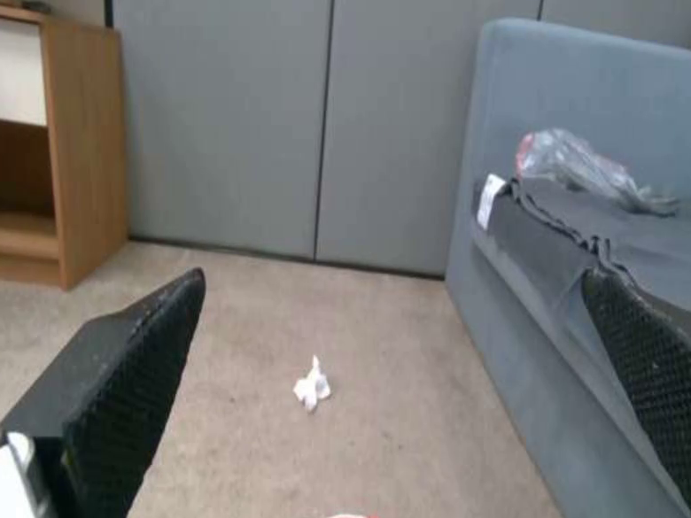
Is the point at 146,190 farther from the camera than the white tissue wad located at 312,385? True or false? true
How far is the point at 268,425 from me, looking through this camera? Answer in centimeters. I'd estimate 71.7 cm.
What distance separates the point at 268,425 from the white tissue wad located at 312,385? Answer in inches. About 4.9 in.
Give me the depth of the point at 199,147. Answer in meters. It's roughly 1.291 m from the lens.
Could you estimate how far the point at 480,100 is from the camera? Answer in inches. The camera is 45.7 in from the point at 480,100.
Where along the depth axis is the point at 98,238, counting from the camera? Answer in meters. That's 1.146 m.
